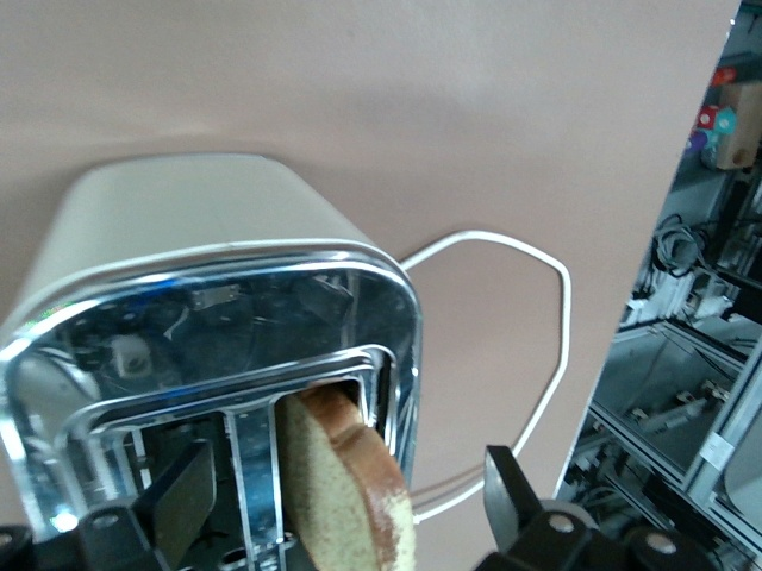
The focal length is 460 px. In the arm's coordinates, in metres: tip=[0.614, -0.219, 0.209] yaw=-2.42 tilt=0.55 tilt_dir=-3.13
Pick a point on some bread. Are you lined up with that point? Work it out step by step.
Bread: at (345, 493)
Going straight down, the gripper lands at: (321, 397)
Offset right in the picture ≈ -0.002 m
Offset up in the picture ≈ -0.026 m
Picture right, in the arm's axes = (cos(yaw), sin(yaw)) = (cos(-2.42), sin(-2.42)) = (-0.751, -0.661)
Picture up, in the arm's axes = (-sin(yaw), cos(yaw)) = (0.661, -0.751)
Move = offset right × picture right + offset up × picture up = -0.002 × (-0.751, -0.661) + (-0.026) × (0.661, -0.751) = (-0.016, 0.021) m
Goal = tip + move = (0.614, -0.219) + (-0.016, 0.021) = (0.598, -0.198) m
Distance to move = √((-0.016)² + 0.021²) = 0.026 m
Lined up (within 0.02 m)? 0.026 ≥ 0.02, so no
